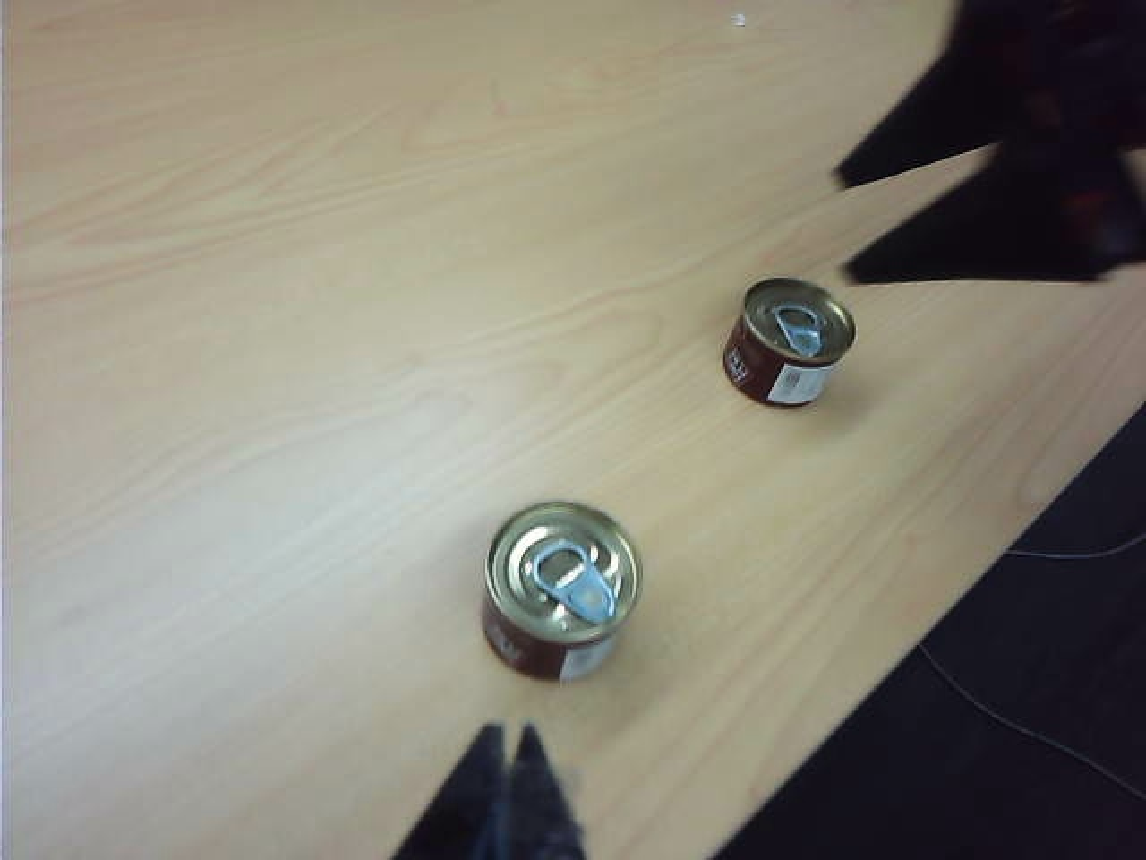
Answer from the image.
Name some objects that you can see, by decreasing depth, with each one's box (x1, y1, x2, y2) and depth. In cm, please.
small tin can: [723, 278, 856, 407]; 38.2 cm
small tin can: [483, 502, 641, 681]; 28.5 cm

